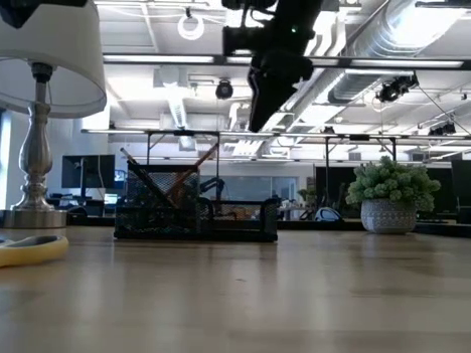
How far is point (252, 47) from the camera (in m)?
0.422
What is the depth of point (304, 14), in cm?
40.9
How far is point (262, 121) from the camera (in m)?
0.449
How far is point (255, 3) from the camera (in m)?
0.434
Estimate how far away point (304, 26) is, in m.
0.413
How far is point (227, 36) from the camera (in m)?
0.411
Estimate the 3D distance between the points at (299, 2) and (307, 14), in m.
0.018
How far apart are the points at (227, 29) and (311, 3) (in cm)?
10.7
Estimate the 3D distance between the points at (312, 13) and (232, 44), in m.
0.105
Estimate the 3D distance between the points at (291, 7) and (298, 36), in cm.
3.6
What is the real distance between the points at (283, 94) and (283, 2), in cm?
11.3
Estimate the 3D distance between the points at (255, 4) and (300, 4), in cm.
6.2
